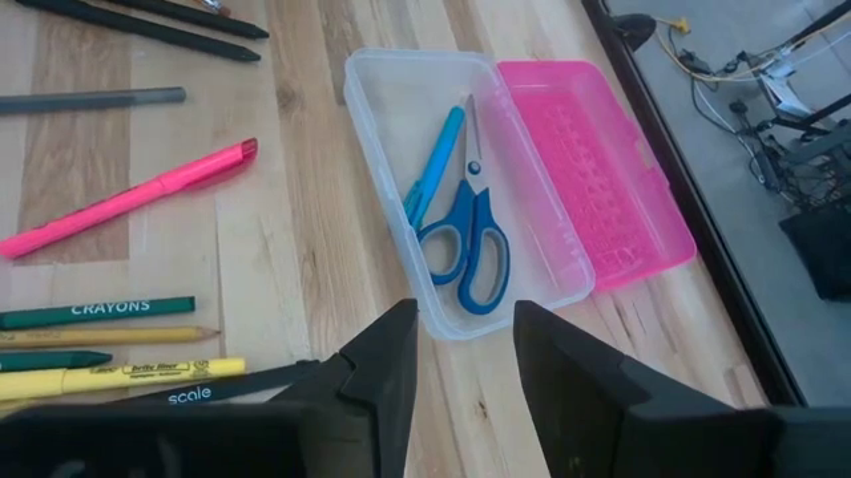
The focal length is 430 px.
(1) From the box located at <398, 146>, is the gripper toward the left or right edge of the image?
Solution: right
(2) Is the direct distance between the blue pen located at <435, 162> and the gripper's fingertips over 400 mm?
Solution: no
